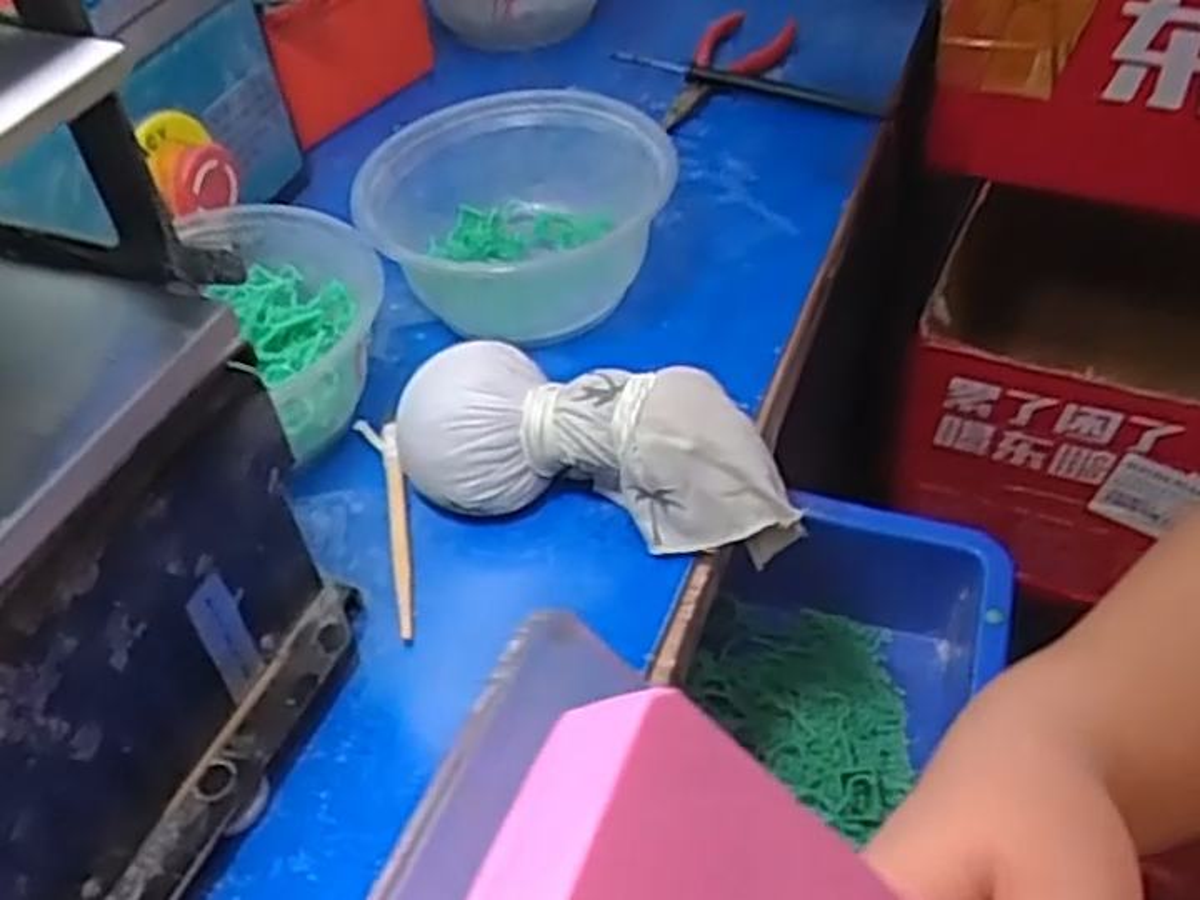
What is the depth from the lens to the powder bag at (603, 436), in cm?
40.7
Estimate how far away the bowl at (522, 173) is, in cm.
49.4
